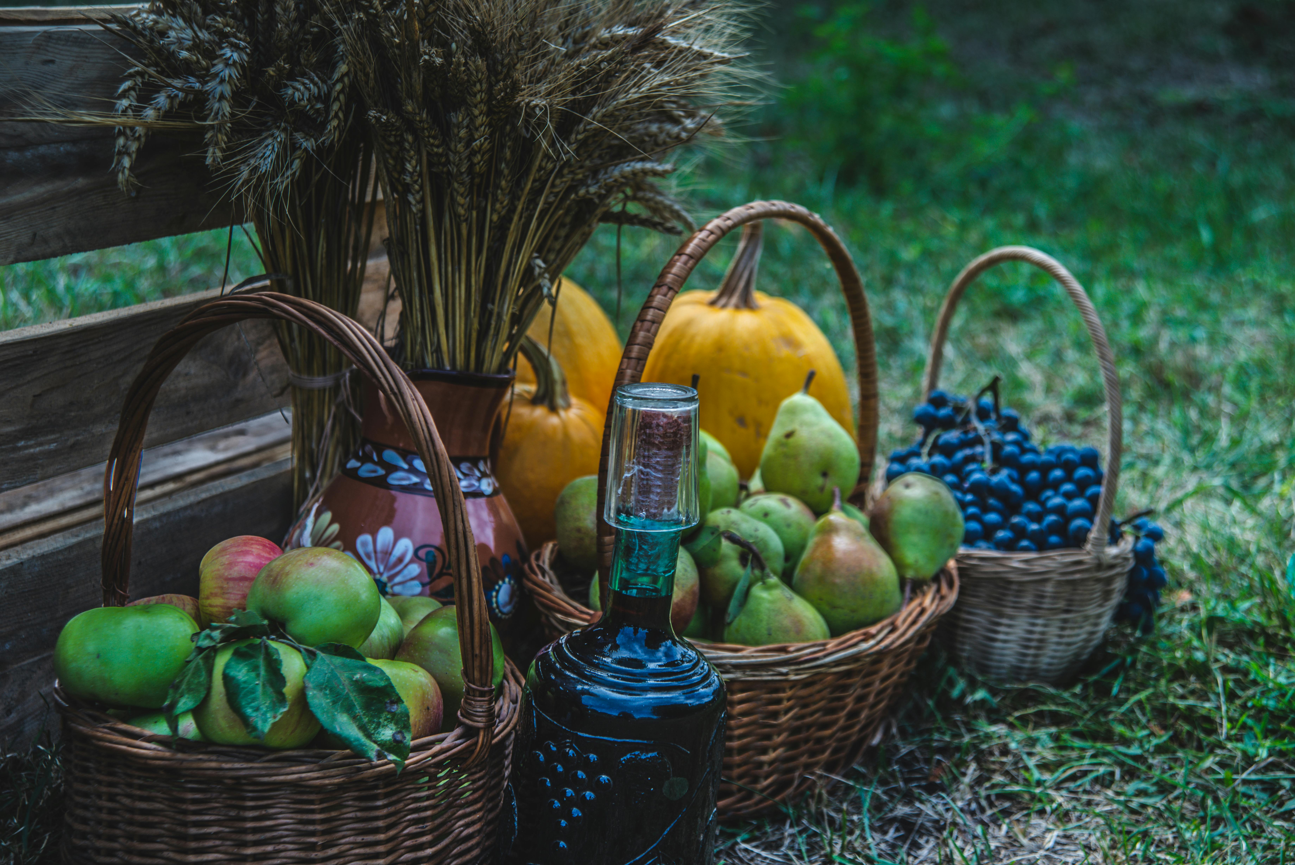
Q: Width of the wicker basket at (x=789, y=678) greater than 10 centimeters? Yes or no?
A: Yes
Q: Check whether the width of the pear at (x=846, y=573) is under 3 centimeters. Yes or no?
A: No
Q: ok so the pear at (x=846, y=573) and the bunch of dark grape at (x=1003, y=475), which one is further away from the camera in this shot
A: bunch of dark grape
